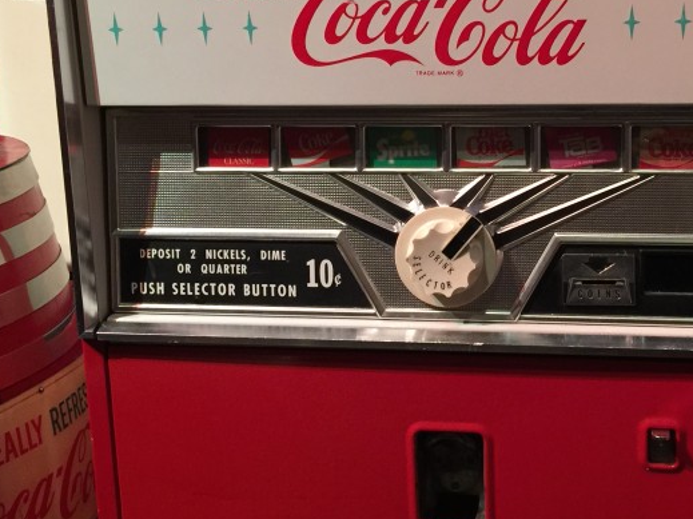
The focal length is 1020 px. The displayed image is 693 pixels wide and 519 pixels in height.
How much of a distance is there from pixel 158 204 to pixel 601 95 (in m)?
0.39

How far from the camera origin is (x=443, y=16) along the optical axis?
0.79 m

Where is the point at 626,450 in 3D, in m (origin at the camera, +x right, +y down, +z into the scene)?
(0.23, 0.16, 0.81)

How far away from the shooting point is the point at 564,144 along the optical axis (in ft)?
2.64

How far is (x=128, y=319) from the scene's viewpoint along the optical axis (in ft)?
2.96

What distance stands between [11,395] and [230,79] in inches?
15.3

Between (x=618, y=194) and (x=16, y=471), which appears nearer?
(x=618, y=194)

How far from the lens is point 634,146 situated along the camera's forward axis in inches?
31.1

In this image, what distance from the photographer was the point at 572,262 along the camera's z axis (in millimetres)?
815

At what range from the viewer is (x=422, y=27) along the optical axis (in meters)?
0.79

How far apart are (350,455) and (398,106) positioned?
299 millimetres

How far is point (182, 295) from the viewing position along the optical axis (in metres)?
0.90

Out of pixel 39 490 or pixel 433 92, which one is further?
pixel 39 490

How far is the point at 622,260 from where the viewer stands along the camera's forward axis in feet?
2.64

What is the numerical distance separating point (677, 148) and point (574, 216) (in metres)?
0.10

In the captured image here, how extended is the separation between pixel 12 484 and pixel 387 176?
0.48 metres

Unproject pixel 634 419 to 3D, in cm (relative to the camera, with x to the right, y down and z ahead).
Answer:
(23, 13, 81)

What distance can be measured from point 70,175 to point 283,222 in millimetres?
179

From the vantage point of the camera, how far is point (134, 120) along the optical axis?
887 mm

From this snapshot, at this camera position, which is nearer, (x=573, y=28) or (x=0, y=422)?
(x=573, y=28)

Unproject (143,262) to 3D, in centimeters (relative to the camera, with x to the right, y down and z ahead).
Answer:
(-17, 0, 91)
